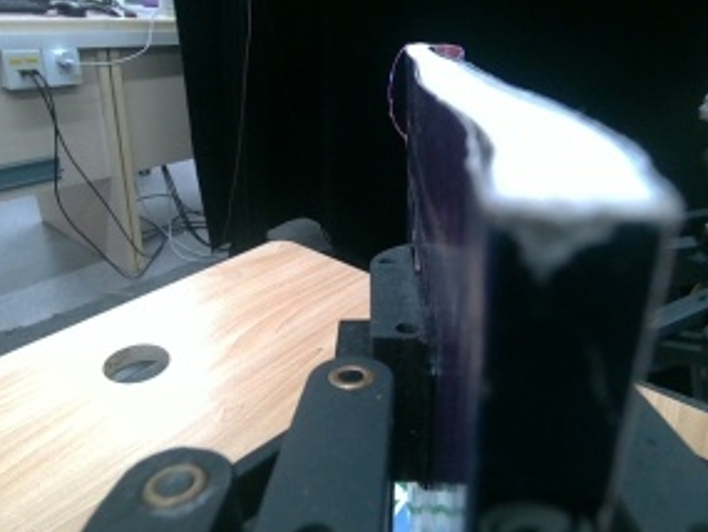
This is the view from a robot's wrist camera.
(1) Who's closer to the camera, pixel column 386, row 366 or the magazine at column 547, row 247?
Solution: the magazine at column 547, row 247
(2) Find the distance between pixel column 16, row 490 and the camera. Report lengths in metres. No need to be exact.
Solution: 0.33 metres
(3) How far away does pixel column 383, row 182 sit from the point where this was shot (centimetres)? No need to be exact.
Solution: 157 centimetres
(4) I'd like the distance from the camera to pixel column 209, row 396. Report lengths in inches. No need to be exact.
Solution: 16 inches
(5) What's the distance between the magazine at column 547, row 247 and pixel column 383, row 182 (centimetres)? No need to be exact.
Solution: 154 centimetres
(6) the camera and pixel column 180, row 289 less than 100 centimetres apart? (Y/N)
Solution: Y
